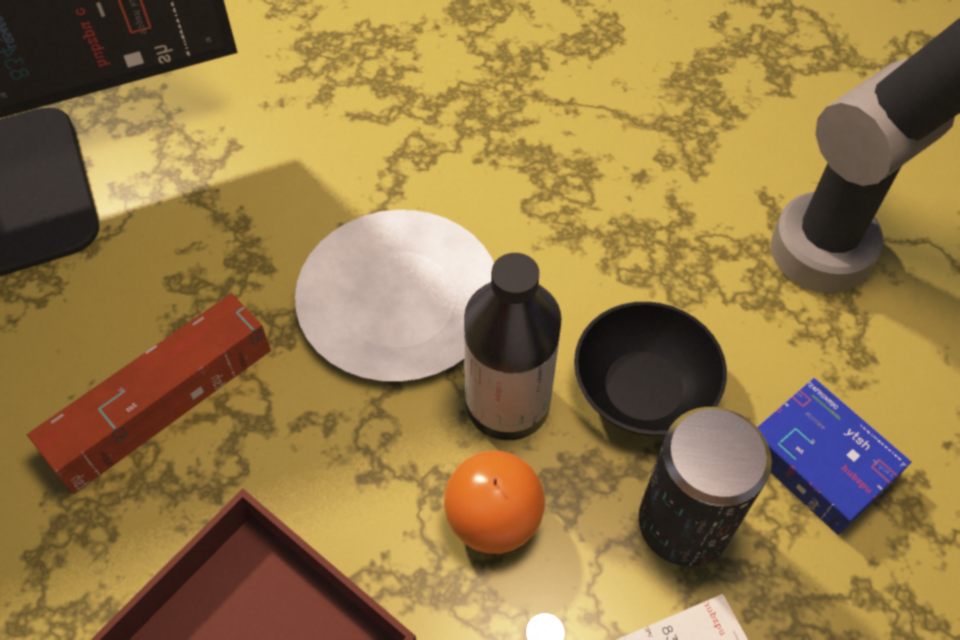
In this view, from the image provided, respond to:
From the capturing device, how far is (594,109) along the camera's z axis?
93.4 cm

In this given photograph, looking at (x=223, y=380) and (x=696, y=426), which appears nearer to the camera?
(x=696, y=426)

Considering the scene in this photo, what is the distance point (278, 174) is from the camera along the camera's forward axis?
89.2 cm

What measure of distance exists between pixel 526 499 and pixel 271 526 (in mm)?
178

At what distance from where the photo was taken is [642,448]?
0.755 m

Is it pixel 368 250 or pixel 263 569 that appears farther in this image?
pixel 368 250

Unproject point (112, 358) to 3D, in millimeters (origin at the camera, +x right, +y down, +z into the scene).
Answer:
(-287, 30, 794)

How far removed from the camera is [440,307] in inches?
32.08

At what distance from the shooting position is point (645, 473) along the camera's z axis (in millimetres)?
744

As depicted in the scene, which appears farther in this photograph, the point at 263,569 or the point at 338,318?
the point at 338,318

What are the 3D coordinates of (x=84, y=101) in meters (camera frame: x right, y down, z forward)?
(-0.365, -0.202, 0.937)

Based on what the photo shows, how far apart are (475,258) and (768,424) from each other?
265mm

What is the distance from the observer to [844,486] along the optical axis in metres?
0.707

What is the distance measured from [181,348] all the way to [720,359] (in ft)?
1.313

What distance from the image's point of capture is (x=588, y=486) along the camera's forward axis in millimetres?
739

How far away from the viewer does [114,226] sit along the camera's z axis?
862 mm

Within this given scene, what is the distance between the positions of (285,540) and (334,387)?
5.13 inches
